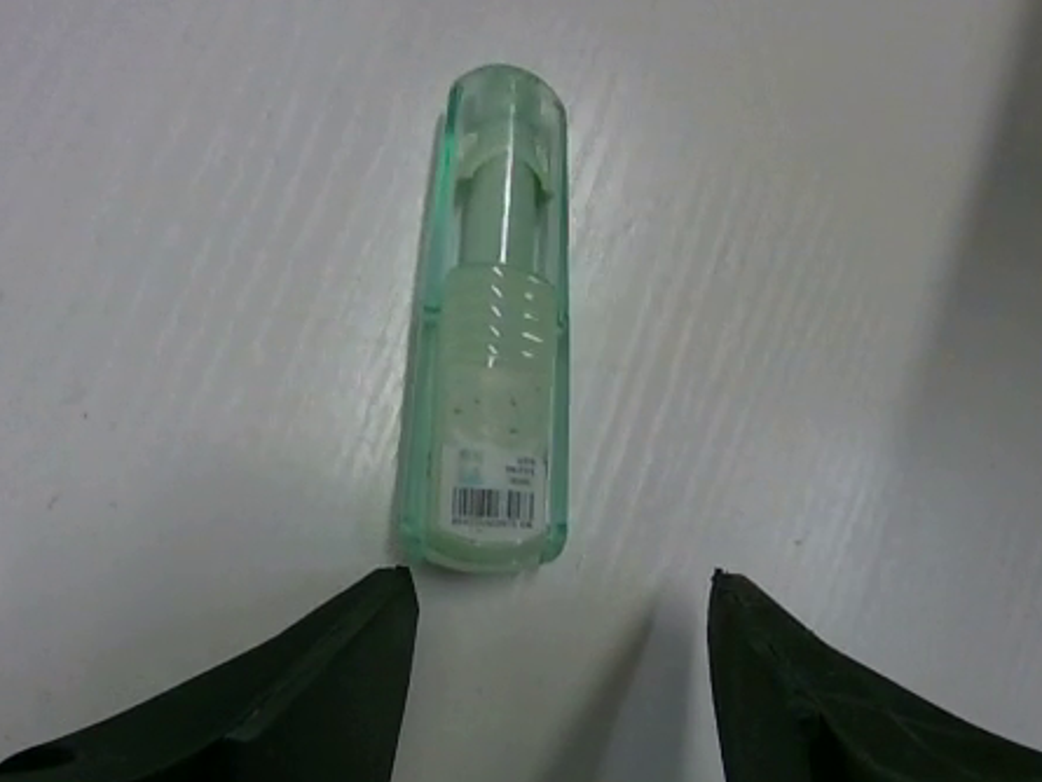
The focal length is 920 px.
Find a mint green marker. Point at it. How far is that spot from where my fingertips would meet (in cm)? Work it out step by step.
Where the fingertips would meet: pixel (552, 595), depth ≈ 14.9 cm
Mint green marker: pixel (497, 352), depth ≈ 15.3 cm
Forward = object depth − fingertip depth = 15.3 − 14.9 = 0.4 cm
Right of the fingertips ≈ -0.9 cm
Down from the fingertips ≈ -4.0 cm
Total distance = √(forward² + right² + down²) = √(0.4² + (-0.9)² + (-4.0)²) = 4.1 cm
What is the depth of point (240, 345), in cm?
14.7
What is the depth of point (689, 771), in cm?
16.2
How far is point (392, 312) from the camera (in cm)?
15.4
